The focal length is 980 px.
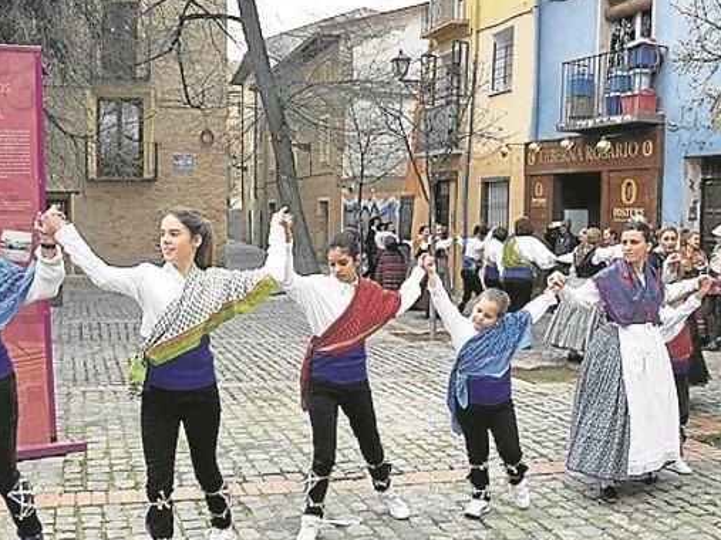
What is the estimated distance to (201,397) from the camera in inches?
175

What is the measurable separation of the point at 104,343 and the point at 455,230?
9819 mm

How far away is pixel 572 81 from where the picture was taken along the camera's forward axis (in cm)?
1643

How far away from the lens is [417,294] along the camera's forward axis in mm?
5469

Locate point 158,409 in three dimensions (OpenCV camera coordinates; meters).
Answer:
(-0.90, 0.63, 4.39)

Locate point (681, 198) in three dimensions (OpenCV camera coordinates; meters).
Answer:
(4.56, -1.02, 13.87)

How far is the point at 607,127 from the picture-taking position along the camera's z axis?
15157 millimetres

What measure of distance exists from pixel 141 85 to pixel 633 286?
23.3 metres

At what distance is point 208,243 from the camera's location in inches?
180

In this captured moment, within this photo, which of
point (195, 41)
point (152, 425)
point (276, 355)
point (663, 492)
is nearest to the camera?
point (152, 425)

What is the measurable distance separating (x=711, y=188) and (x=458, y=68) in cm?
796

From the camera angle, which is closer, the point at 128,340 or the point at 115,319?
the point at 128,340

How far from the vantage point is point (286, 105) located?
17.4m

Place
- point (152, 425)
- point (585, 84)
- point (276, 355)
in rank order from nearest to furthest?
1. point (152, 425)
2. point (276, 355)
3. point (585, 84)

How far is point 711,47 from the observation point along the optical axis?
38.1ft

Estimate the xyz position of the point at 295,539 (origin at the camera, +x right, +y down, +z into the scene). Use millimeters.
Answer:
(-348, 1435, 5215)

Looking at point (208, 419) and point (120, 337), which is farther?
point (120, 337)

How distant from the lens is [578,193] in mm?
17673

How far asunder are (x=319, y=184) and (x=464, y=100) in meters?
17.4

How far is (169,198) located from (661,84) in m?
16.7

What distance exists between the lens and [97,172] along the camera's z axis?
89.1 ft

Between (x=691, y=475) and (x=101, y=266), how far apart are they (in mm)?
4240
